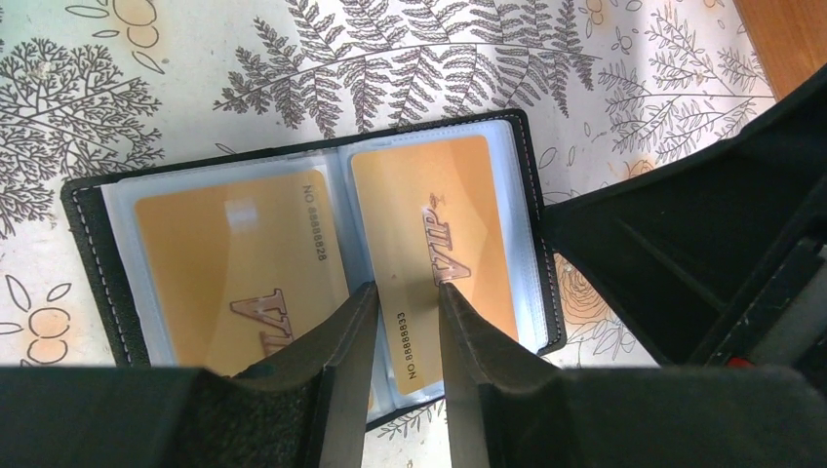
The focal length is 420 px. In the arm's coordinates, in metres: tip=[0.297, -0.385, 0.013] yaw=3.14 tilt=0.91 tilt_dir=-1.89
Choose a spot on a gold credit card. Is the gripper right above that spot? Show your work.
Gold credit card: pixel (423, 182)
Where the gripper would land: (409, 291)
Offset right in the picture: about 0.005 m
Offset up in the picture: about 0.038 m
Picture right, in the arm's axes = (cos(yaw), sin(yaw)) = (cos(3.14), sin(3.14)) = (-1.000, 0.002)
Picture up, in the arm's axes = (-sin(yaw), cos(yaw)) = (-0.002, -1.000)
Move = offset right * picture right + offset up * picture up = 0.005 * (-1.000, 0.002) + 0.038 * (-0.002, -1.000) = (-0.005, -0.038) m
Goal = tip + move = (0.297, -0.385) + (-0.005, -0.038) = (0.292, -0.423) m
Distance to move = sqrt((-0.005)^2 + (-0.038)^2) = 0.038 m
Lined up (within 0.02 m)? 0.038 >= 0.02, so no
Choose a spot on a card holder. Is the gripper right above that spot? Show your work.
Card holder: pixel (104, 200)
Where the gripper would land: (409, 291)
Offset right in the picture: about -0.090 m
Offset up in the picture: about 0.030 m
Picture right, in the arm's axes = (cos(yaw), sin(yaw)) = (cos(3.14), sin(3.14)) = (-1.000, 0.002)
Picture up, in the arm's axes = (-sin(yaw), cos(yaw)) = (-0.002, -1.000)
Move = offset right * picture right + offset up * picture up = -0.090 * (-1.000, 0.002) + 0.030 * (-0.002, -1.000) = (0.090, -0.030) m
Goal = tip + move = (0.297, -0.385) + (0.090, -0.030) = (0.387, -0.415) m
Distance to move = sqrt(0.090^2 + (-0.030)^2) = 0.095 m
Lined up (within 0.02 m)? 0.095 >= 0.02, so no
